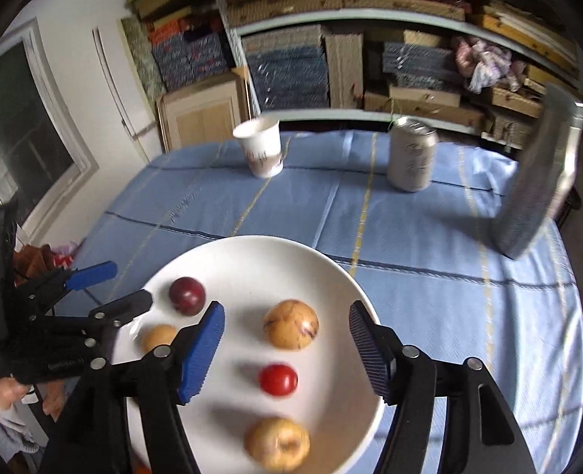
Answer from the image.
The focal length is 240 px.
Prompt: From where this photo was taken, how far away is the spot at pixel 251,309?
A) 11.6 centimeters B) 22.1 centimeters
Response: B) 22.1 centimeters

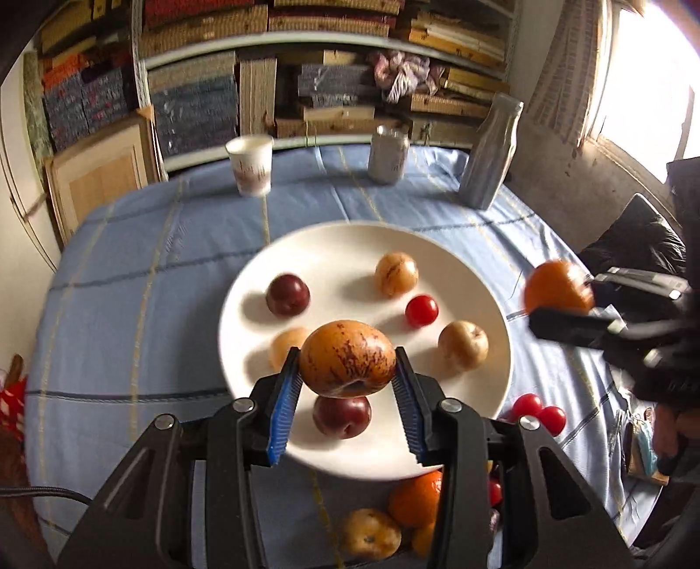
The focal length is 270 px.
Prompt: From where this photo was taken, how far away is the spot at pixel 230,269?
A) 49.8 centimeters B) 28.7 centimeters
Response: B) 28.7 centimeters

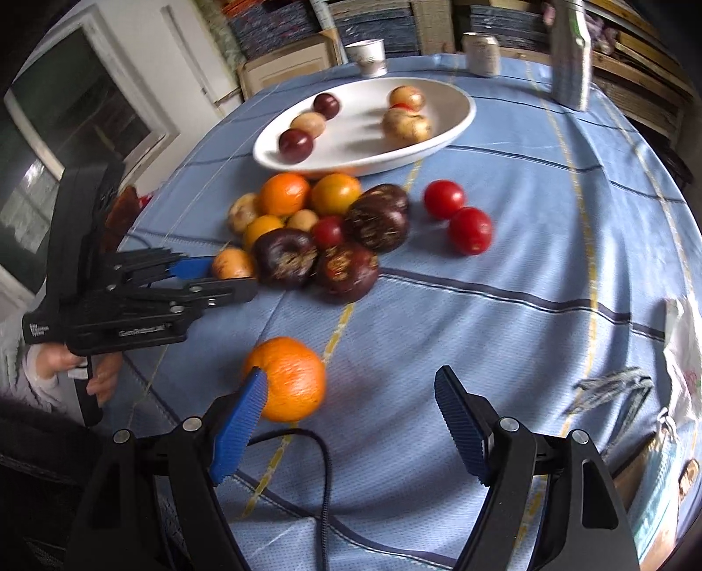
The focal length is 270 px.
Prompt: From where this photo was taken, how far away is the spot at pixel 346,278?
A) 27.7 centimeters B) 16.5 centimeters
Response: B) 16.5 centimeters

